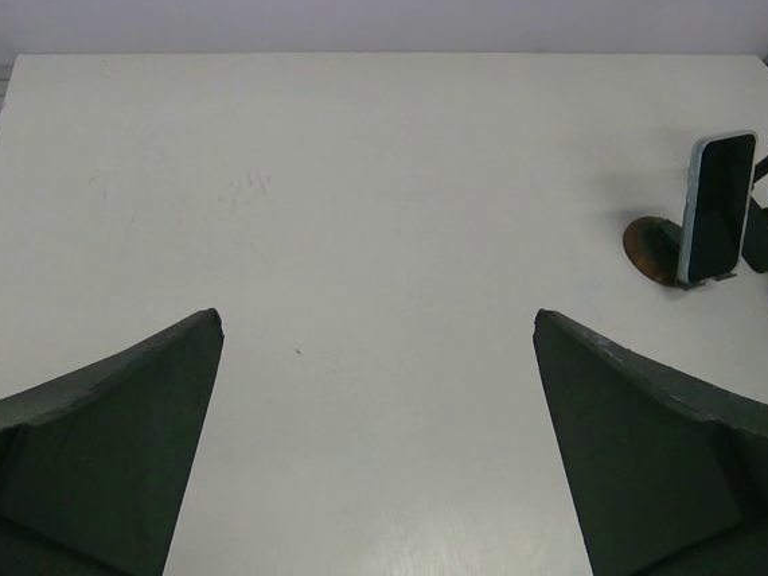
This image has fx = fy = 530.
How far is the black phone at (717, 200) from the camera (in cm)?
53.0
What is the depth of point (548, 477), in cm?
43.6
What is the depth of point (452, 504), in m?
0.414
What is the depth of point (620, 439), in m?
0.096
